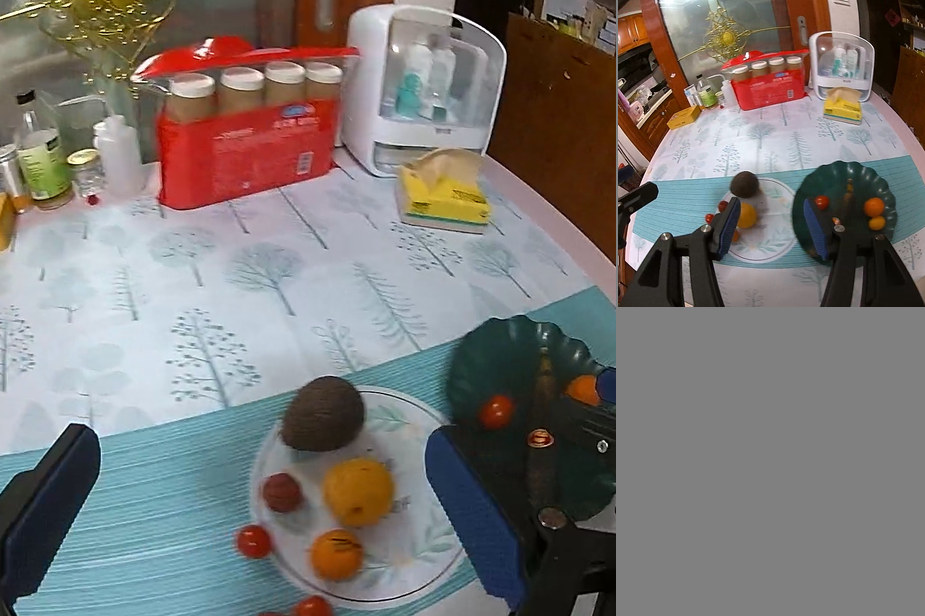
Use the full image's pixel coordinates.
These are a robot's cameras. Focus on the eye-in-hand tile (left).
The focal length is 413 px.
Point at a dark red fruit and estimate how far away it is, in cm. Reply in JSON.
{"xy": [282, 492], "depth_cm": 28.6}
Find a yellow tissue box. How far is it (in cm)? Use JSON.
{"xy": [444, 193], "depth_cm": 51.8}
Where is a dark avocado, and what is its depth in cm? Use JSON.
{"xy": [323, 414], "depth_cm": 30.2}
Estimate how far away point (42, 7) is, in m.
0.448
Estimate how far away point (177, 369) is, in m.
0.391
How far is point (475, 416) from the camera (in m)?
0.338
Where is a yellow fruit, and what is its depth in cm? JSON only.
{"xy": [357, 491], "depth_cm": 26.5}
